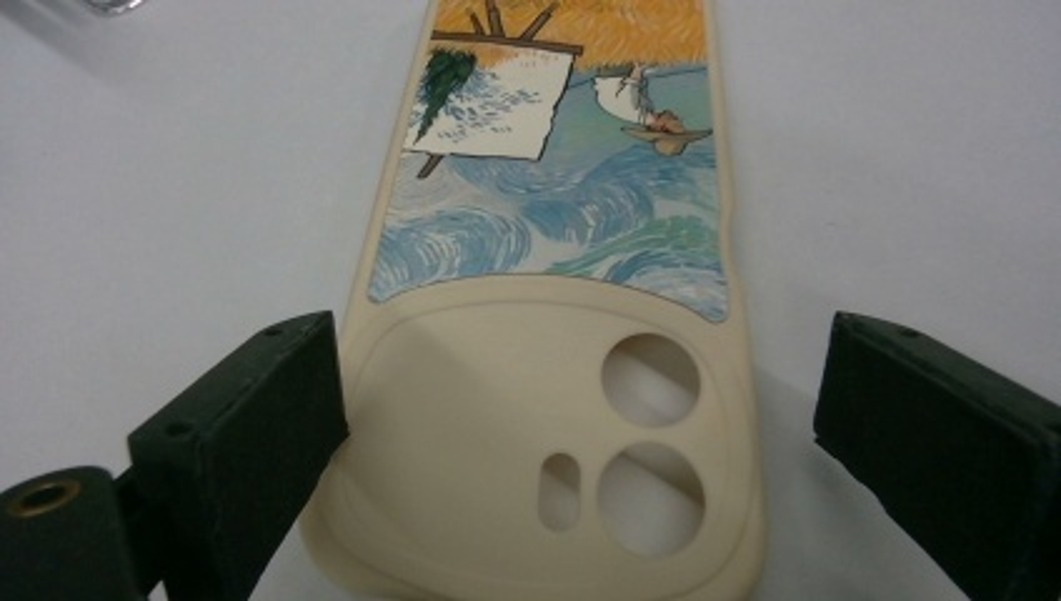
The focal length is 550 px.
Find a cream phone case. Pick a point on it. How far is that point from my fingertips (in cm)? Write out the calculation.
Where the fingertips would meet: pixel (572, 331), depth ≈ 11.2 cm
Cream phone case: pixel (544, 477), depth ≈ 8.7 cm
Ahead = object depth − fingertip depth = 8.7 − 11.2 = -2.5 cm
Right of the fingertips ≈ -0.6 cm
Down from the fingertips ≈ 2.2 cm
Total distance = √(ahead² + right² + down²) = √((-2.5)² + (-0.6)² + 2.2²) = 3.4 cm
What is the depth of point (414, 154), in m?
0.12
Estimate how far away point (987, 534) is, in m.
0.06
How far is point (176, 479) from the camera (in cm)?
5.6
